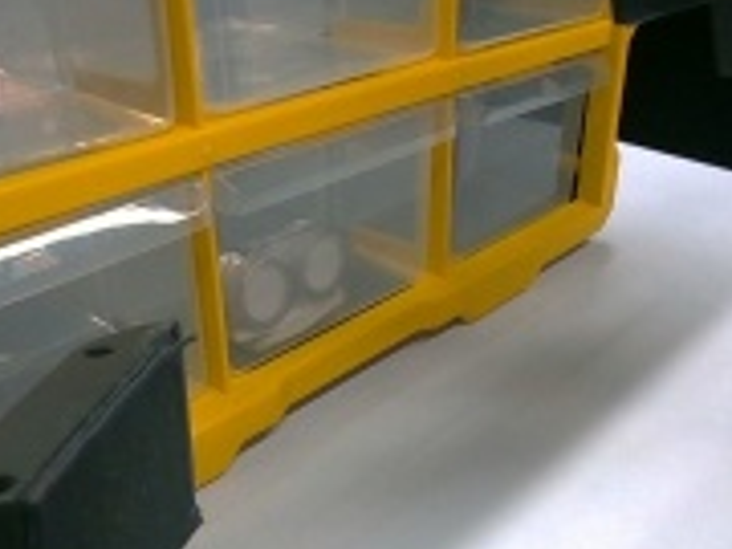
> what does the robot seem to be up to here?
reaching toward a storage organizer
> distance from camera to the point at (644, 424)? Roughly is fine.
approximately 335 mm
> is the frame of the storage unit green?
no, the frame is yellow.
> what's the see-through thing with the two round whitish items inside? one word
drawer
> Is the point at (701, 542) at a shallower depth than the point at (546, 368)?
yes
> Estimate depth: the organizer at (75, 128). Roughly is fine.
approximately 245 mm
